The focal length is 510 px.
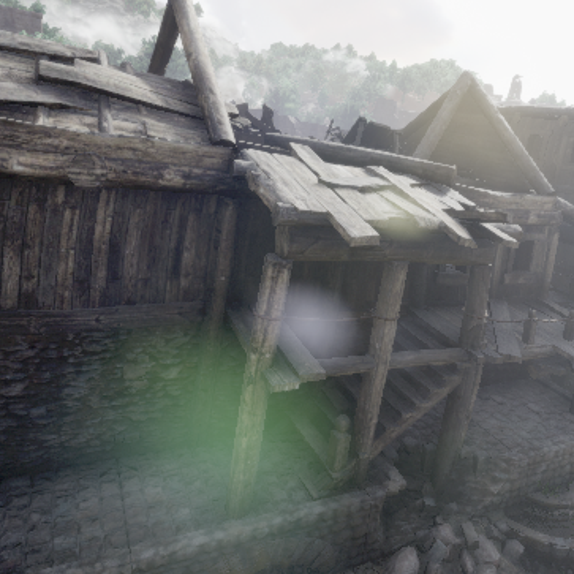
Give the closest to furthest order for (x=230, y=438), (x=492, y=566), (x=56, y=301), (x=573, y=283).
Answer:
1. (x=56, y=301)
2. (x=492, y=566)
3. (x=230, y=438)
4. (x=573, y=283)

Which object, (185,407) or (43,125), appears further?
(185,407)

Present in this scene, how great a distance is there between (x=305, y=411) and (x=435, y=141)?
845cm

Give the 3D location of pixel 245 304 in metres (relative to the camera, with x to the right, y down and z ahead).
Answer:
(-0.75, 0.31, 10.20)

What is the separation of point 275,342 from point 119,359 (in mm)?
3138

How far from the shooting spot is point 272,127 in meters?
16.7

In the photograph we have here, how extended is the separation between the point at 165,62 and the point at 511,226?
10.0 m

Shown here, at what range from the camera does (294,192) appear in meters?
7.90

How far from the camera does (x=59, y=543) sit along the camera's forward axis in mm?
8284

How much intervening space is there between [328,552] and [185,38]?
10.5 meters

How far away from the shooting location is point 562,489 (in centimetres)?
1161

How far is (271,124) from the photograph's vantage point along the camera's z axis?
16714mm

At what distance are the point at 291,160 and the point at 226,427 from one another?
5.63 m

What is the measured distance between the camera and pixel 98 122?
861cm

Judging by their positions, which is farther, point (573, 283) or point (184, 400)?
point (573, 283)

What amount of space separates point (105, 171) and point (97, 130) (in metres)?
0.70

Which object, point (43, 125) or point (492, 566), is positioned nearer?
point (43, 125)

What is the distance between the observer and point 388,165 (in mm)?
11066

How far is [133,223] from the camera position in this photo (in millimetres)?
8953

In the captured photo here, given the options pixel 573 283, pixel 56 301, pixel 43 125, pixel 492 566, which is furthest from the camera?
pixel 573 283

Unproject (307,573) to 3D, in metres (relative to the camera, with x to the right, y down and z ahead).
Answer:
(0.43, 5.11, 9.43)

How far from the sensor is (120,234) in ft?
29.3

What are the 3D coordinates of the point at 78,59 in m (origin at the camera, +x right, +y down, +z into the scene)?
(-3.61, -4.04, 9.32)
